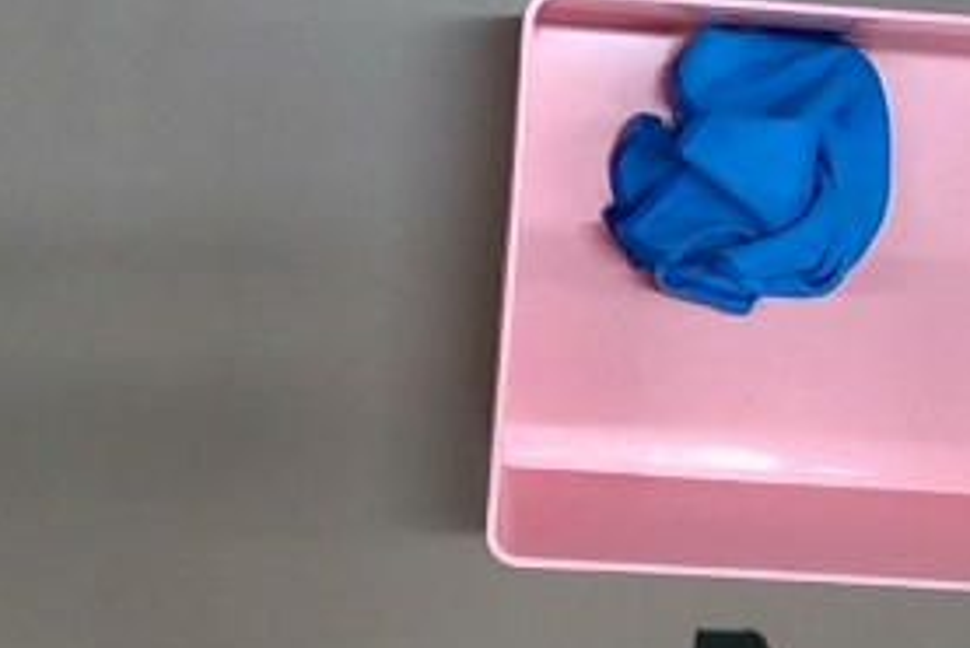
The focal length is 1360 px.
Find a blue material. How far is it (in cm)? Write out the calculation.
Pixel: (751, 197)
Edge pixels: (614, 163), (886, 180)
Size in pixels = √((886 - 614)² + (180 - 163)²) = 273 px
Actual size ≈ 12.6 cm
Distance = focal length · actual size / size in pixels = 1360 · 12.6 / 273 = 62.8 cm
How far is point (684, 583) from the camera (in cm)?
67.7
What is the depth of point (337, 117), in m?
0.654
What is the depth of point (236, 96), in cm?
65.3
